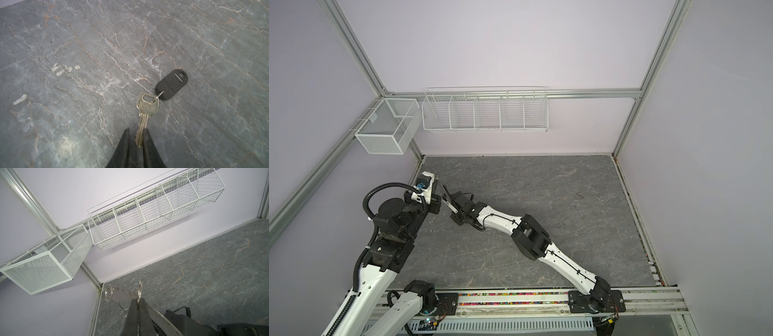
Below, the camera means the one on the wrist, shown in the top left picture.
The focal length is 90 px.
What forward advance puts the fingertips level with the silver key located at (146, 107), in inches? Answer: 0.9 inches
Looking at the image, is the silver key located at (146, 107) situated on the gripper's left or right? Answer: right
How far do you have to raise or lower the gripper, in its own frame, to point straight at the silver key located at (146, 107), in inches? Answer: 0.5 inches up
